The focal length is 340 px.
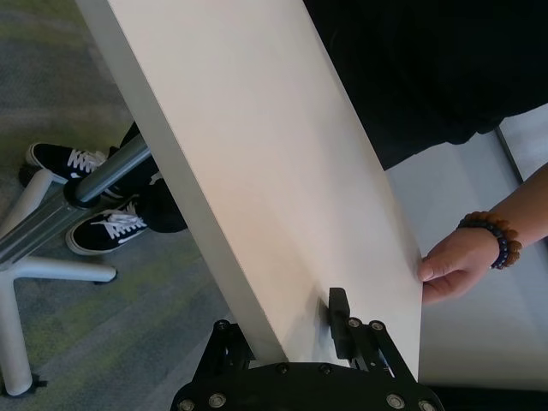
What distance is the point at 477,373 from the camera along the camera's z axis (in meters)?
1.36

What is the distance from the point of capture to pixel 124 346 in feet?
2.93

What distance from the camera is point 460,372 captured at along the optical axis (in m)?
1.39

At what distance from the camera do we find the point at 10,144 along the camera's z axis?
84.6 centimetres

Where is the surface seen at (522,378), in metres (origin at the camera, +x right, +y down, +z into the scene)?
(0.954, 0.654, 1.283)

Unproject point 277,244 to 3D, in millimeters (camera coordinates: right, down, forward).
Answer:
(2, 18, 162)

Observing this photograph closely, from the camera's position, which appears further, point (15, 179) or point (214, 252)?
point (15, 179)

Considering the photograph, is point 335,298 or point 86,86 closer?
point 335,298

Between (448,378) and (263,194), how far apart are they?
163.8cm

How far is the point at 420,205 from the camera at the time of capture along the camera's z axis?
1.26m

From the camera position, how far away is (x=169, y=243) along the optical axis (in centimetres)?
113.7

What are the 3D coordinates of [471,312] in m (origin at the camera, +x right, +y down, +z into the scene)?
(0.769, 0.411, 1.304)

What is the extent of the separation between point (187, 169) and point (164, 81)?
38mm

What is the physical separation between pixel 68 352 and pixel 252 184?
852mm

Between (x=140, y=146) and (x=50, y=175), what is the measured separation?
0.58 m

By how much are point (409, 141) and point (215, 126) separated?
472 mm

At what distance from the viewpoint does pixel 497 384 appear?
52.46 inches

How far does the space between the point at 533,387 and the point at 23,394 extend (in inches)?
64.51

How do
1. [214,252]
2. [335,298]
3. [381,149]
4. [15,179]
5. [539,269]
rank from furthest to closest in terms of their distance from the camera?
[539,269], [15,179], [381,149], [335,298], [214,252]

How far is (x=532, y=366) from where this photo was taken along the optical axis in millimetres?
1257

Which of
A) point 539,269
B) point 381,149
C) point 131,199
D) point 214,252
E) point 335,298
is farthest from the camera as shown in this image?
point 539,269

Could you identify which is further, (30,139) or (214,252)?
(30,139)

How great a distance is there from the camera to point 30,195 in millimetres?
765
